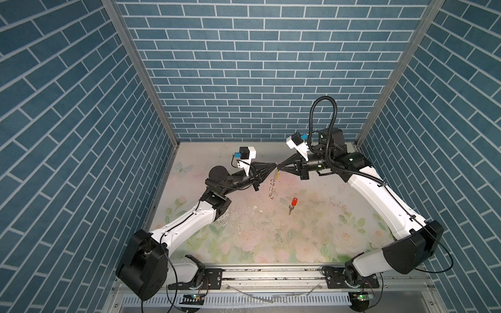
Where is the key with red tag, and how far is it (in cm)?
(294, 202), 96.9 cm
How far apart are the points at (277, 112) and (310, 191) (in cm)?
47.9
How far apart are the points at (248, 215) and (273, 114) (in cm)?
57.8
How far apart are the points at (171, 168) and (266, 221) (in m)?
0.62
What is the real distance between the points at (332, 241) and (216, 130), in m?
0.88
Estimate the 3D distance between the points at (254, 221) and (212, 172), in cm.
43.6
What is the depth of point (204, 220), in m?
0.55
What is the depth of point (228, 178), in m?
0.56
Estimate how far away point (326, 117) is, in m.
1.13
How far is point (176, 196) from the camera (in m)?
0.99
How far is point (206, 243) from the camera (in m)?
0.84
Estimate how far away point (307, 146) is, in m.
0.61
